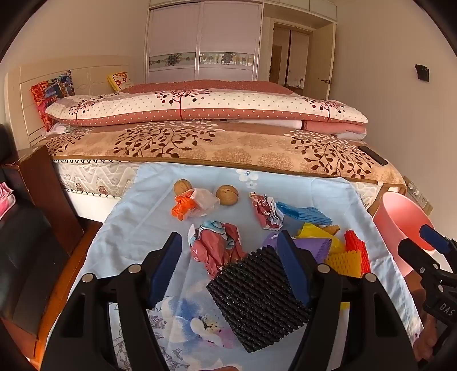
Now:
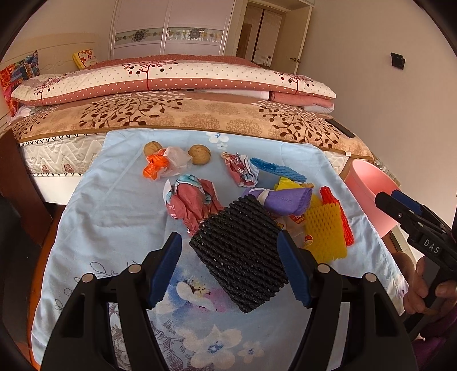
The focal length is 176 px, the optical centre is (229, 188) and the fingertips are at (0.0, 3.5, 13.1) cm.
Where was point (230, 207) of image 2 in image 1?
[248, 258]
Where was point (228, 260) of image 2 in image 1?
[240, 307]
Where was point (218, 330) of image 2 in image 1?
[221, 363]
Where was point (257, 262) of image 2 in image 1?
[266, 311]
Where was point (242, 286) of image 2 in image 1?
[249, 330]
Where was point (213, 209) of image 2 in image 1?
[234, 255]
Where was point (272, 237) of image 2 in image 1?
[284, 289]
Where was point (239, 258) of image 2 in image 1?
[250, 305]
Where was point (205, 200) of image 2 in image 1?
[227, 245]
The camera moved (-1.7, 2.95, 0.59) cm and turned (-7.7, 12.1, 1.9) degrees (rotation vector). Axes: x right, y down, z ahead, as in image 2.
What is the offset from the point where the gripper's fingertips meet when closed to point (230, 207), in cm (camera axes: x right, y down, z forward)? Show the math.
Same point in image 1: (248, 258)
Lens distortion: too large to triangulate
Depth ≈ 17.5 cm
Right of the camera = (x − centre x) × depth ÷ focal length = (230 − 229) × 17.5 ÷ 176 = 0.1 cm
Down from the camera = (y − centre y) × depth ÷ focal length = (207 − 188) × 17.5 ÷ 176 = 1.9 cm
Offset = (right, down, depth) − fingertips = (0.1, 1.9, 17.5) − (0.0, 3.5, 13.1) = (0.1, -1.6, 4.4) cm
Between the fingers? no
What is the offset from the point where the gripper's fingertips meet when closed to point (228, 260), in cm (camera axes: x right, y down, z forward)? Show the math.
Same point in image 1: (240, 307)
Lens distortion: too large to triangulate
Depth ≈ 15.0 cm
Right of the camera ≈ 0.0 cm
Down from the camera ≈ 6.6 cm
Offset = (right, down, depth) − fingertips = (0.0, 6.6, 15.0) − (0.0, 3.5, 13.1) = (0.0, 3.1, 1.9) cm
Between the fingers? no
